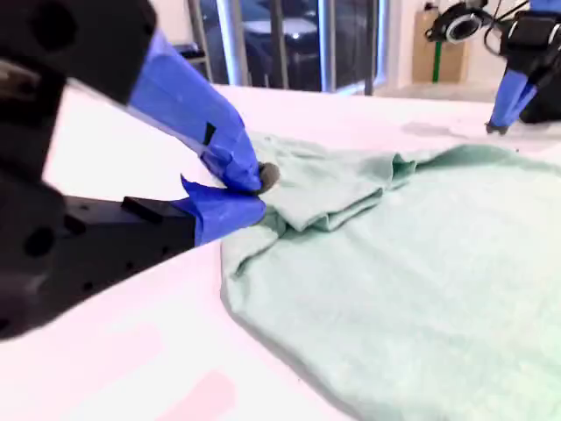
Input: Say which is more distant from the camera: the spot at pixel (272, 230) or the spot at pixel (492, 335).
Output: The spot at pixel (272, 230).
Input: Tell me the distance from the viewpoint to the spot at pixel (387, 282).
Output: Approx. 0.184 metres.
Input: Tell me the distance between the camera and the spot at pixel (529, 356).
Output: Approx. 0.144 metres.
